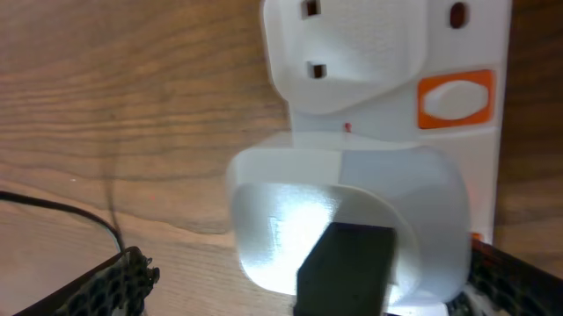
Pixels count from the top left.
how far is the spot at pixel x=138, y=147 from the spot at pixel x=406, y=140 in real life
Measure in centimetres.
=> About 15.8 centimetres.
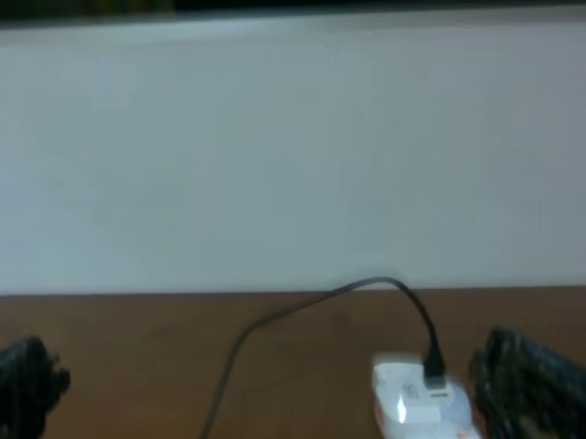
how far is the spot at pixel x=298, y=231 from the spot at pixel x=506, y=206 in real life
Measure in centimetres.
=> About 29.9 centimetres.
